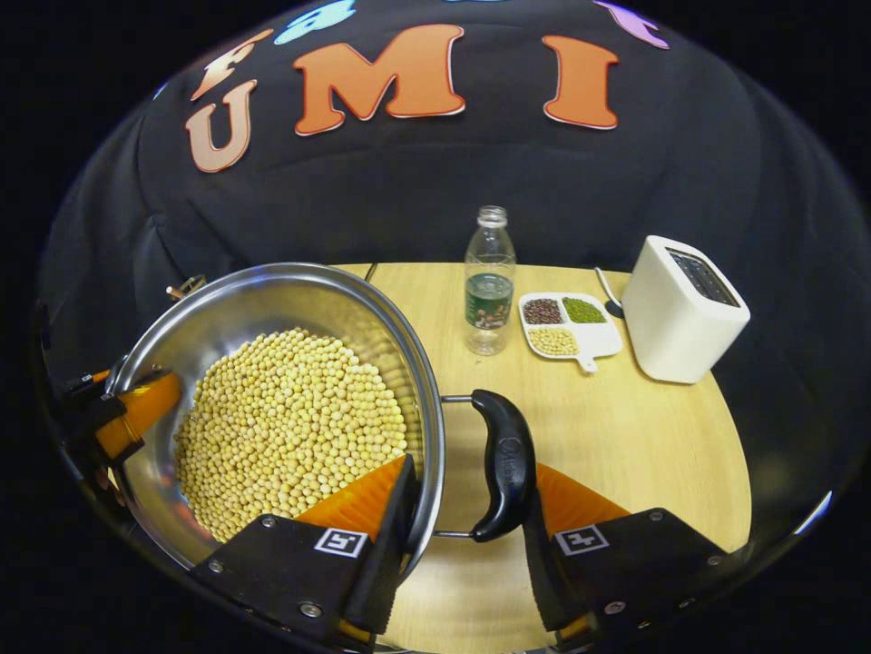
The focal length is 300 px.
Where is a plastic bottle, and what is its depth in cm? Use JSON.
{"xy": [489, 260], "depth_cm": 29.3}
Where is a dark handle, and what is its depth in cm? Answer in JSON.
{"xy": [510, 452], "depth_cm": 11.5}
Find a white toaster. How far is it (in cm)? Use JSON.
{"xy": [687, 314], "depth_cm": 26.7}
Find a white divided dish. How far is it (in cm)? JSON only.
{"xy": [598, 337], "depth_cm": 41.8}
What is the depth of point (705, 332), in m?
0.26
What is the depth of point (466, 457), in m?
0.32
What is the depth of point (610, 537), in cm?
5.8
